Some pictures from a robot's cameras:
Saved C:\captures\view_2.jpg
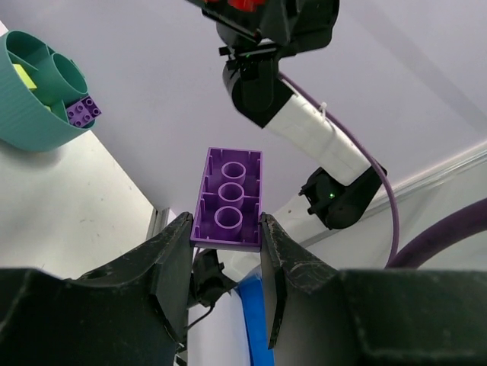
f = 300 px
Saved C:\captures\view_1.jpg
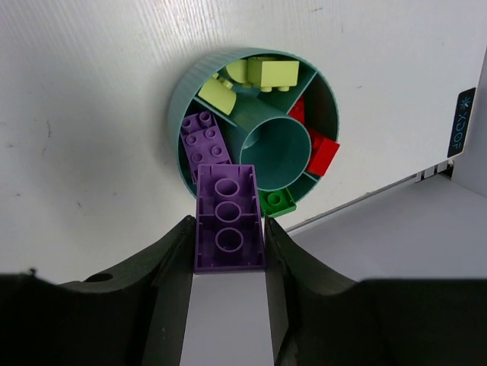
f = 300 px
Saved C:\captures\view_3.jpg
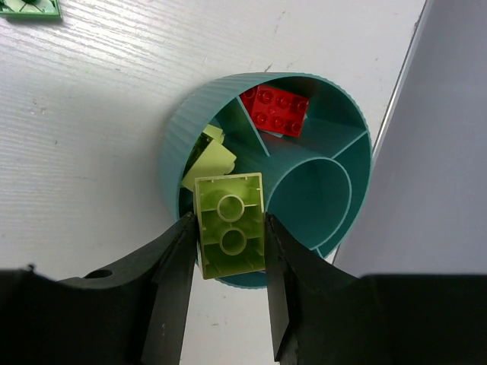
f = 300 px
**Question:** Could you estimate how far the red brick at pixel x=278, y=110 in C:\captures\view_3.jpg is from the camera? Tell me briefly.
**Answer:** Estimated at 227mm.

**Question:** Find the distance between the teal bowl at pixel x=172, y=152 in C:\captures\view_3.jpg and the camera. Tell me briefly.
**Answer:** The teal bowl at pixel x=172, y=152 in C:\captures\view_3.jpg sits about 179mm away.

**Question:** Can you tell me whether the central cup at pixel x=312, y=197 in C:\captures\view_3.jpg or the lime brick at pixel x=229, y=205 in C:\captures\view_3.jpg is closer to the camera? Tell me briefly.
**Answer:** It looks like the lime brick is nearer.

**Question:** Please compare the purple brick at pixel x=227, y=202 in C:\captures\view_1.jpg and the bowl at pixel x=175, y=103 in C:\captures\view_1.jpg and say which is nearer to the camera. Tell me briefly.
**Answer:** The purple brick, I think.

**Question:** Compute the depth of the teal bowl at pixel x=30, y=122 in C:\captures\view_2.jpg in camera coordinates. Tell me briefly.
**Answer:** The camera is 373mm from the teal bowl at pixel x=30, y=122 in C:\captures\view_2.jpg.

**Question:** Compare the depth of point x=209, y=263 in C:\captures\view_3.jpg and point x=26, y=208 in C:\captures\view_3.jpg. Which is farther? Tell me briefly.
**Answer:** point x=26, y=208 in C:\captures\view_3.jpg

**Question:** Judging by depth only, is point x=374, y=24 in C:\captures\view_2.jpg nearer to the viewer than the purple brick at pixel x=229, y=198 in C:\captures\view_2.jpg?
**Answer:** nope

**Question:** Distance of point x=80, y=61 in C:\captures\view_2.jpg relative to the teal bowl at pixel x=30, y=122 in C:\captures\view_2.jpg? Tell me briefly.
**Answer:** My estimate is 320mm.

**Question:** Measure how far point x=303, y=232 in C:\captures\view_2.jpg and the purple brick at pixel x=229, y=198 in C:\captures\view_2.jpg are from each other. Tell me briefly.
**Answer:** Looks like 365mm.

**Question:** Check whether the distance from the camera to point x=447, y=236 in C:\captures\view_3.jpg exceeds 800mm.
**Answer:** nope

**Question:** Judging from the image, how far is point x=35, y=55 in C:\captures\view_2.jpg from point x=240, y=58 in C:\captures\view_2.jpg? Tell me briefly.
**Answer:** That's roughly 327mm.

